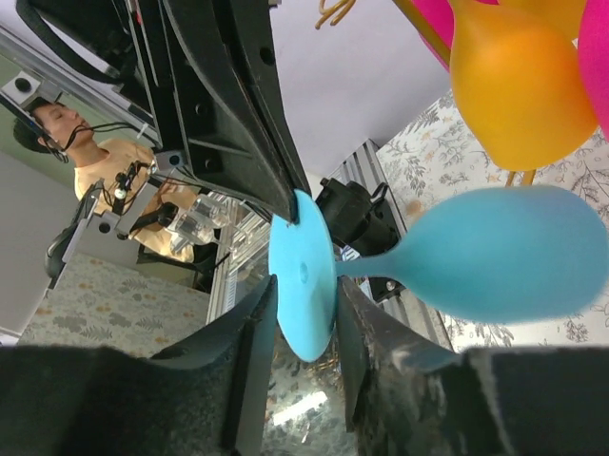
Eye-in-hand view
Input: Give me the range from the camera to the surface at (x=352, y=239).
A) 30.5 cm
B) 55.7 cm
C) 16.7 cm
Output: B
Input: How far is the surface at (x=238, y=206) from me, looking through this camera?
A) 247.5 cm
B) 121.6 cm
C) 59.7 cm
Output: B
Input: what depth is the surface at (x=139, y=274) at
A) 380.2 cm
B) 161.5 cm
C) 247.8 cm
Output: C
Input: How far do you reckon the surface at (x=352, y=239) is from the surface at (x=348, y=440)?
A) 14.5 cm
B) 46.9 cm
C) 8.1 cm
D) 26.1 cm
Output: B
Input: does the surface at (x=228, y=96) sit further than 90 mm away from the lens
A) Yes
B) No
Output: A
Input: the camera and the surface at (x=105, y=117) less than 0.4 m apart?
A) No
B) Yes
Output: A
